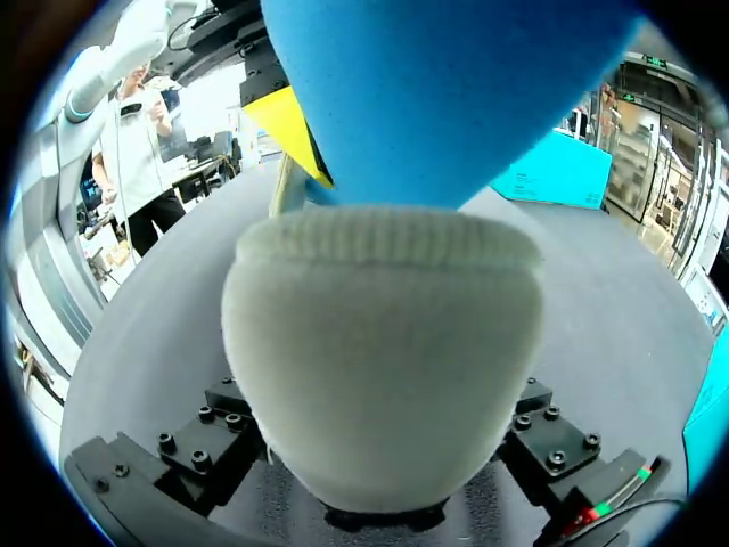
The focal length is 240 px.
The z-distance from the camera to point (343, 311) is 4 centimetres.
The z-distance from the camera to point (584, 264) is 21 centimetres.
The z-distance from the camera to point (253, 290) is 4 centimetres.
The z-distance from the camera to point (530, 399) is 6 centimetres.
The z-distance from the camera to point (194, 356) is 14 centimetres.
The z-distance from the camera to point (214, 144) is 157 centimetres.
